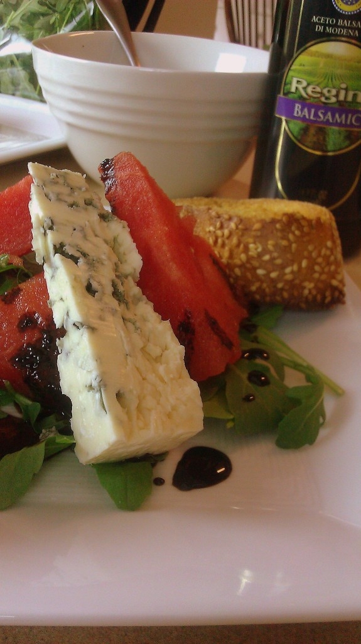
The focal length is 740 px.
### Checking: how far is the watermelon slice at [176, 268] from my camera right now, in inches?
11.3 inches

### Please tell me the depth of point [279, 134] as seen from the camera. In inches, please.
15.5 inches

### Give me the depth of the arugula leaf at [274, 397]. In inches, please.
11.4 inches

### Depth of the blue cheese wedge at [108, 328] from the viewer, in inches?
9.8 inches

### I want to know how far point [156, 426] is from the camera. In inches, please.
9.5 inches

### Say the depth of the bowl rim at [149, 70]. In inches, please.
14.8 inches

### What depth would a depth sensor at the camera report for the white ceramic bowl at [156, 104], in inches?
15.3 inches

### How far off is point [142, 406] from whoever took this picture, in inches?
9.7 inches

